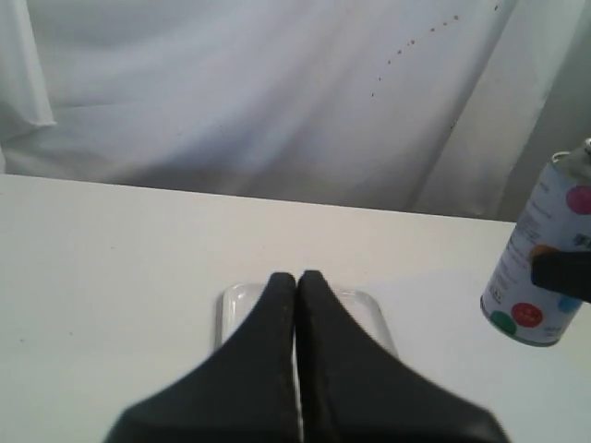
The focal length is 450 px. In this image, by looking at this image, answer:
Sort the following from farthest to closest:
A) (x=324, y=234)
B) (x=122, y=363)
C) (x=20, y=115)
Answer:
1. (x=20, y=115)
2. (x=324, y=234)
3. (x=122, y=363)

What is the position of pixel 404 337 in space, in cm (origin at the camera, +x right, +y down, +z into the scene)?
(13.0, 16.1, 53.8)

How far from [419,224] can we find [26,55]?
68.0cm

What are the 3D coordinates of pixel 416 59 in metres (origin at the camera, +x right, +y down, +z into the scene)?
(0.220, -0.253, 0.817)

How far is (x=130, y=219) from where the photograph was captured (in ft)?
2.09

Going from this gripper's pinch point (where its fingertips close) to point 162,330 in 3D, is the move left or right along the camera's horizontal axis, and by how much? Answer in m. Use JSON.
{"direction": "left", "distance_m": 0.140}

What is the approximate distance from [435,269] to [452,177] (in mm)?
357

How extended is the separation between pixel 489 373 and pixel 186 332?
13.31 inches

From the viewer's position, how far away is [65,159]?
84.5 cm

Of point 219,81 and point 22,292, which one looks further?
point 219,81

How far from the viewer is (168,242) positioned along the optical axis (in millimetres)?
608

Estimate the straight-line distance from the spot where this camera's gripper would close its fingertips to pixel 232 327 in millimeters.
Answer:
398

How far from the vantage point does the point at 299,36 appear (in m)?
0.77

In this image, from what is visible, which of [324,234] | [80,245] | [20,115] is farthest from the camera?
[20,115]

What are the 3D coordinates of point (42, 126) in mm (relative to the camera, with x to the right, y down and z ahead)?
(-433, -127, 789)

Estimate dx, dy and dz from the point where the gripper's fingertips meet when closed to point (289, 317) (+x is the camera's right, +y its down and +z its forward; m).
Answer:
(-0.003, -0.008, -0.028)

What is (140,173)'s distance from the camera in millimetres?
867

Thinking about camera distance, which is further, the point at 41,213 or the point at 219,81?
the point at 219,81

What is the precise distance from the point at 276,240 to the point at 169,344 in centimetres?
23.2

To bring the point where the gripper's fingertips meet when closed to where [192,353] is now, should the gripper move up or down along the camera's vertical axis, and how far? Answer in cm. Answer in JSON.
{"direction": "down", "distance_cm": 12.3}

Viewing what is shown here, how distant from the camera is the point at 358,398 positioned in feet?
0.20

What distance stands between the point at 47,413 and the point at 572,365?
1.837 ft

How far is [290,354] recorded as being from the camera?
0.08 m

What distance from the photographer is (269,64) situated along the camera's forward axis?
31.06 inches

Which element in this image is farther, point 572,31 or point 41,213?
point 572,31

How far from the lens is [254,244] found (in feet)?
2.10

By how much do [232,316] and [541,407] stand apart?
34.3cm
